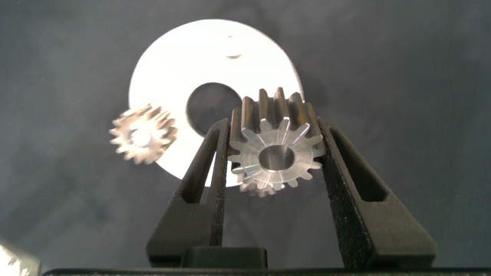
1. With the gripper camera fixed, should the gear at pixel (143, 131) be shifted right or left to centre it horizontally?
right
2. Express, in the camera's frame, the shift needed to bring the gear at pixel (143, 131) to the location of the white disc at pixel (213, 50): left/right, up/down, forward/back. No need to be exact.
right by 5 centimetres; up by 6 centimetres; forward by 1 centimetre
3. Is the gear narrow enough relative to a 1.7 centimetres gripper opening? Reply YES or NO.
NO
